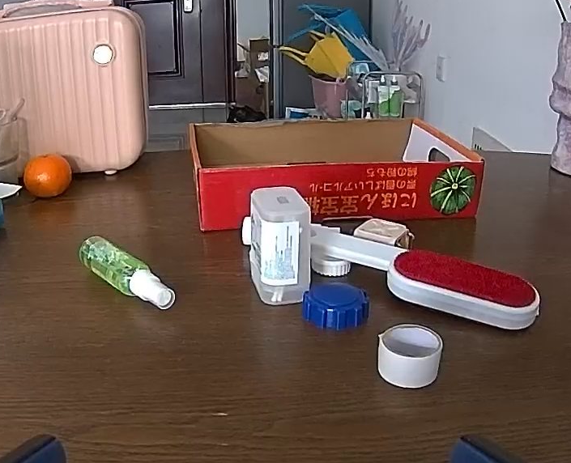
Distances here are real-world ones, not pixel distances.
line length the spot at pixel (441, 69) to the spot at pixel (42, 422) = 2122 mm
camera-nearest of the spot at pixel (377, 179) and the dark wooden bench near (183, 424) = the dark wooden bench near (183, 424)
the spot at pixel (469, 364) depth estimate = 431 mm
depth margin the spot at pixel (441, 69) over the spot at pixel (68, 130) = 1393 mm
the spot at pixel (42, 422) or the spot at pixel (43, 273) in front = the spot at pixel (42, 422)
